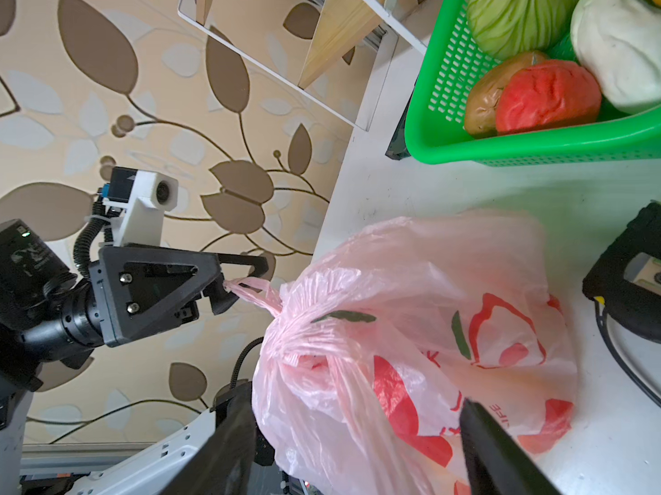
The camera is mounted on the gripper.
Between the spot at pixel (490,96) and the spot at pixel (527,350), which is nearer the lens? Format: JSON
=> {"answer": "spot at pixel (527,350)"}
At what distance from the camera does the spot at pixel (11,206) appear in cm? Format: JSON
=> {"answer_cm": 56.0}
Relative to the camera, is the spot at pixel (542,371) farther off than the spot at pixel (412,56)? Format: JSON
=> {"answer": false}
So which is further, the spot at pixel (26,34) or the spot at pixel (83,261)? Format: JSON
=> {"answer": "spot at pixel (26,34)"}
